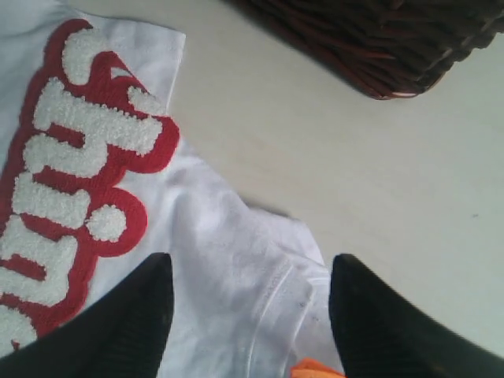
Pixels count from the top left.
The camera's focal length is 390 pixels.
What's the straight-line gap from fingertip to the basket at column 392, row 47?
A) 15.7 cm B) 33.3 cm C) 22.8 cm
A
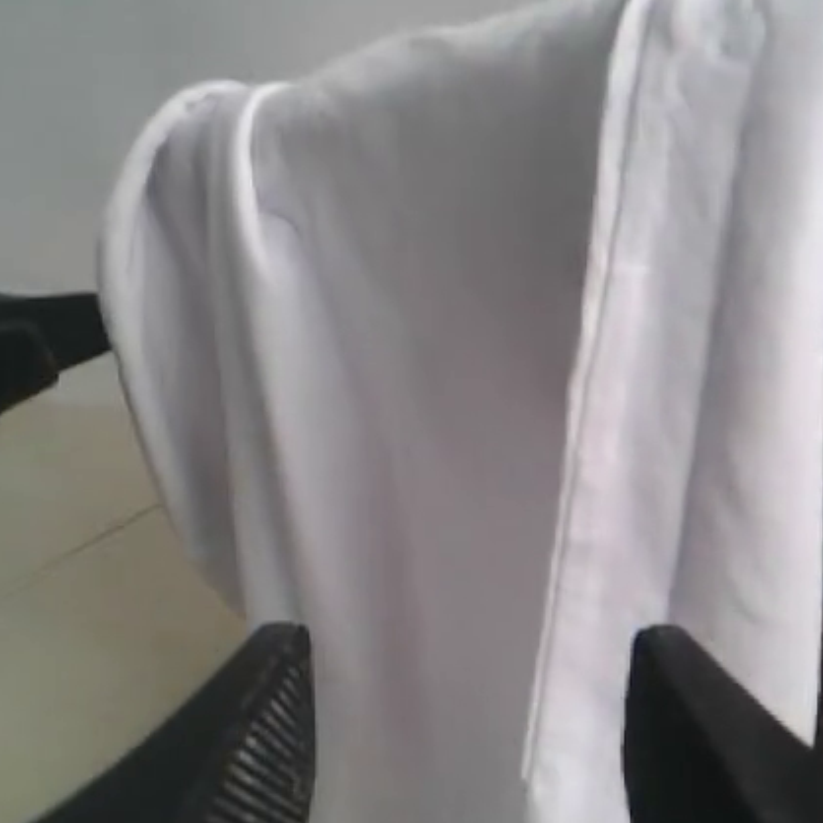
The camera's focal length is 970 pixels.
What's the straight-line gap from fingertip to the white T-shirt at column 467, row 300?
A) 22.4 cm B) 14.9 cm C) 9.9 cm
B
